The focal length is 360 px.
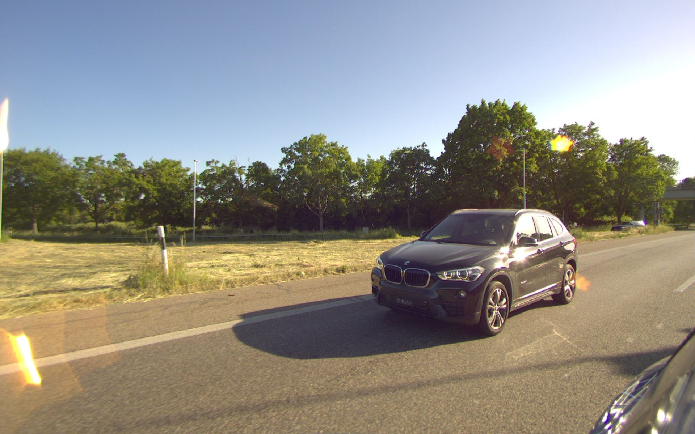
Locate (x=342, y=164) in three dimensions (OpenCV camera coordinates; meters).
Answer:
(-0.10, -6.79, 52.40)

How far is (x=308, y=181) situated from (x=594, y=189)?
4177 cm

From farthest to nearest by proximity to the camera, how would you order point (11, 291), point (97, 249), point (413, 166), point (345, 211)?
point (345, 211)
point (413, 166)
point (97, 249)
point (11, 291)

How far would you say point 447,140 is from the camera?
46.3 m

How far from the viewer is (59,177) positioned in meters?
48.4

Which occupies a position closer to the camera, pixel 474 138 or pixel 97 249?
pixel 97 249

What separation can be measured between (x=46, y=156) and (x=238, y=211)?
108ft

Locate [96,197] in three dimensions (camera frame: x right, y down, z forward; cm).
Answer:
(-3423, -208, 5001)

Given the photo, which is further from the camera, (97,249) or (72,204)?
(72,204)

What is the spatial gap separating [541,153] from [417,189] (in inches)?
647

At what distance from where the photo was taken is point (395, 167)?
47769 mm

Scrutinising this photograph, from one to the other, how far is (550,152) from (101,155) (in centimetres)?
6667

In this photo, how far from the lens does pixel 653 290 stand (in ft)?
23.7

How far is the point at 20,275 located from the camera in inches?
465

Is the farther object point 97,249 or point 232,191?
point 232,191

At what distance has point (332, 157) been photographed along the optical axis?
45.6 meters

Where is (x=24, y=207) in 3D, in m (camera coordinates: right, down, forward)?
(-46.62, -0.73, 52.52)

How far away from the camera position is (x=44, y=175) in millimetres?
48798

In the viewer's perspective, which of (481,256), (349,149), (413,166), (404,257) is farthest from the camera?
(349,149)

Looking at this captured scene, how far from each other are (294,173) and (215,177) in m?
10.5

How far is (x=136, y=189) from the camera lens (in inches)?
2005

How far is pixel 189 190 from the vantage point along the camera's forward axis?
166 feet

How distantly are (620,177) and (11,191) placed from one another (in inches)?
3499
